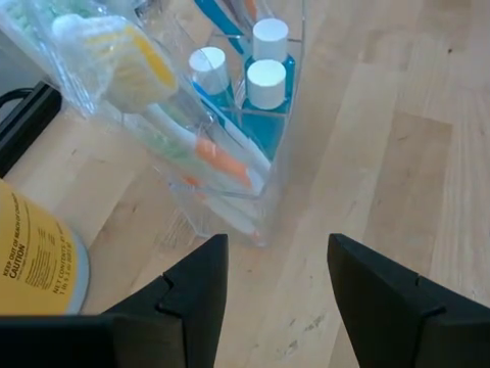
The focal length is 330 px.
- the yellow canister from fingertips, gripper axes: 12.9 centimeters left, then 3.0 centimeters down, then 4.1 centimeters forward
